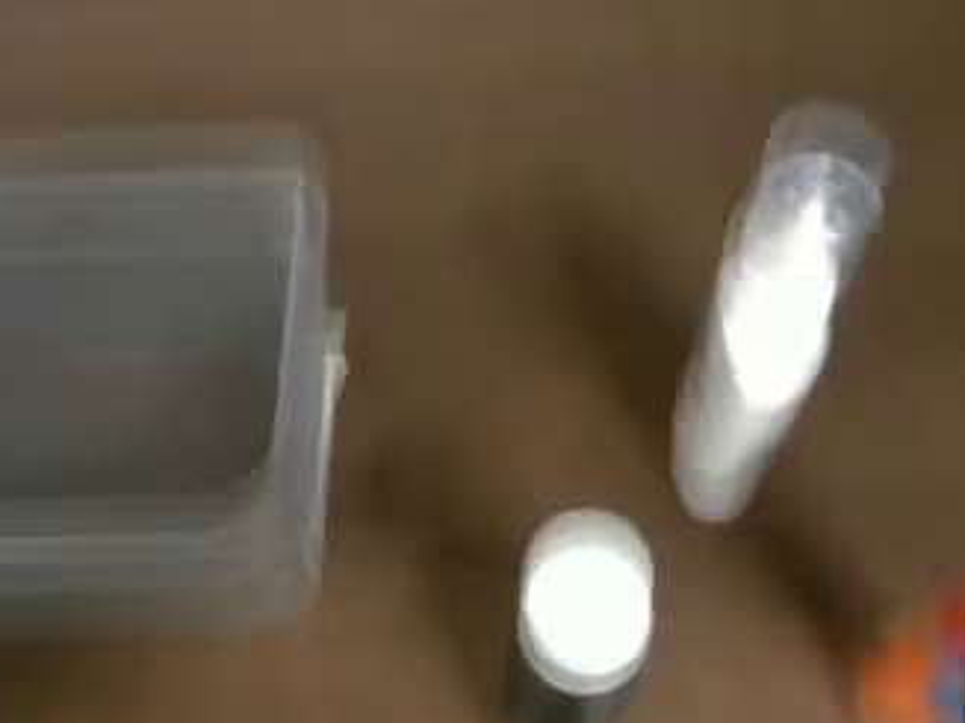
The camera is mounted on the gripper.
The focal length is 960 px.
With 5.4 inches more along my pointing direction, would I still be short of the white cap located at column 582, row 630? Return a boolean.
False

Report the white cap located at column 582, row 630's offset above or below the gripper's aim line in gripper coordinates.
Down 2.9 inches.

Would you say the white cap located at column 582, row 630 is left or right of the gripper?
Right.

